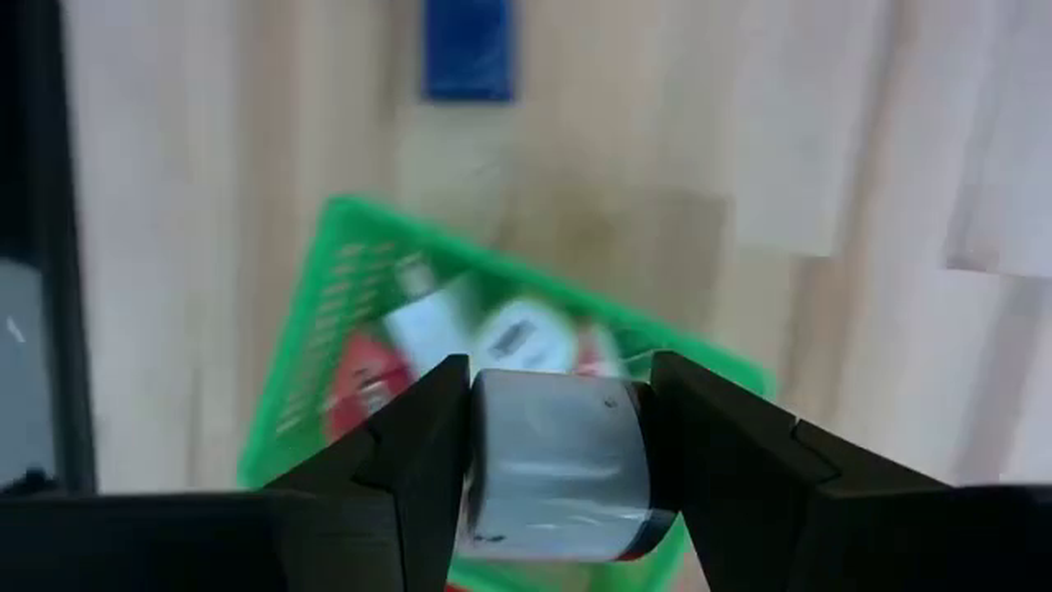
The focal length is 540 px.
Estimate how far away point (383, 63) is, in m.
0.212
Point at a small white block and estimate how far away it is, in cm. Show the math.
Pixel: (553, 461)
Opposite edges: (552, 559), (563, 375)
Size in pixels = √((563 - 552)² + (559 - 375)²) = 184 px
Actual size ≈ 3.1 cm
Distance from the camera = focal length · actual size / size in pixels = 540 · 3.1 / 184 = 9.1 cm
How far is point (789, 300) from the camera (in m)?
0.221
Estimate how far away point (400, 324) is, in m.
0.192
